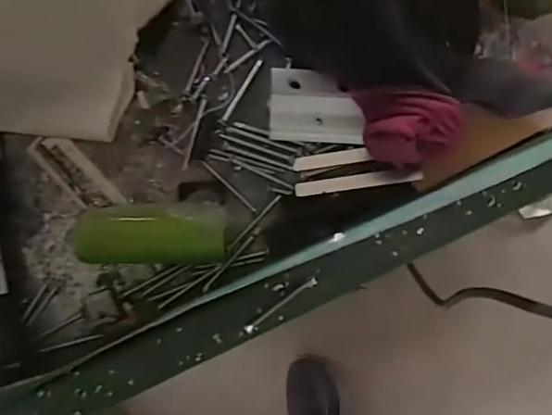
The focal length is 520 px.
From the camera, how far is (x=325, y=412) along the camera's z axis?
958mm

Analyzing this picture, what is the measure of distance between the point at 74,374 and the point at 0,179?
0.426ft

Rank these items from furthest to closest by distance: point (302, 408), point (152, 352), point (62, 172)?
1. point (302, 408)
2. point (62, 172)
3. point (152, 352)

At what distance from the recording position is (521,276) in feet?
3.31

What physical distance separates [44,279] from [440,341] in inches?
31.05

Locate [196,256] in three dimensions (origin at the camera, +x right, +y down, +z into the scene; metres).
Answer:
(-0.049, 0.030, 0.326)

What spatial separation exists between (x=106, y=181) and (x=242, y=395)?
80.9 centimetres

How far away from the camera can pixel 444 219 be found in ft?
0.97

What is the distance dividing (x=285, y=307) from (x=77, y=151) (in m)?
0.16

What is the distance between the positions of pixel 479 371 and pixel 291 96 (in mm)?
788

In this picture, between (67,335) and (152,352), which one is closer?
(152,352)

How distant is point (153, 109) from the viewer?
0.33m

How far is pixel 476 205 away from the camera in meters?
0.30

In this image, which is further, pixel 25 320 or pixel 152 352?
pixel 25 320

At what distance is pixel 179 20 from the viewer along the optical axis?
0.32 m

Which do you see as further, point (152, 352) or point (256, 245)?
point (256, 245)

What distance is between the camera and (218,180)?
12.91 inches

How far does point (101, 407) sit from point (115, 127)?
0.17m

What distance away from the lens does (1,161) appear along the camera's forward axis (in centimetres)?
32.2

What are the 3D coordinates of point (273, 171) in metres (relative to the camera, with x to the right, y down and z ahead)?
(-0.001, -0.023, 0.333)

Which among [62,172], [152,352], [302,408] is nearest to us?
[152,352]

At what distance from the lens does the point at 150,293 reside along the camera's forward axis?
0.34m

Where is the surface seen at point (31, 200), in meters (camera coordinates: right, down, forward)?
(-0.156, -0.004, 0.332)
